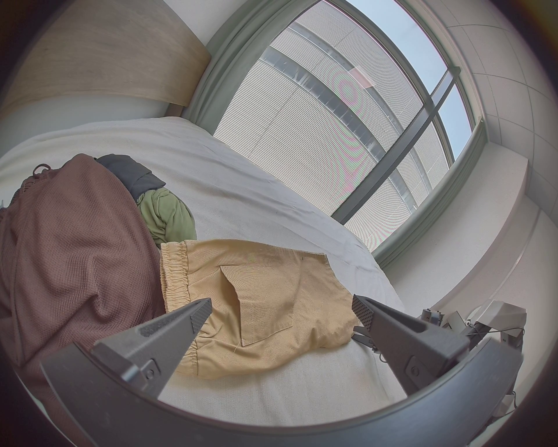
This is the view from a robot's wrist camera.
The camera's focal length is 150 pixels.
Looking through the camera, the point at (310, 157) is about 47 inches away.
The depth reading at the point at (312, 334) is 9 inches.
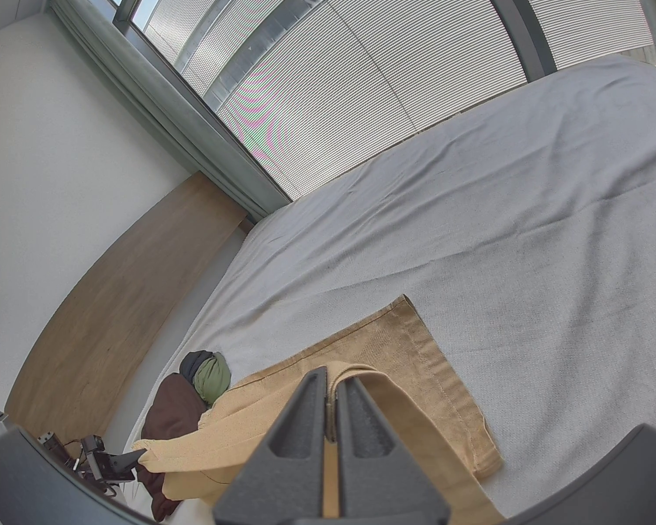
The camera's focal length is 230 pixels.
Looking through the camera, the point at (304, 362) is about 14 inches away.
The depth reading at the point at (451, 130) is 24 inches.
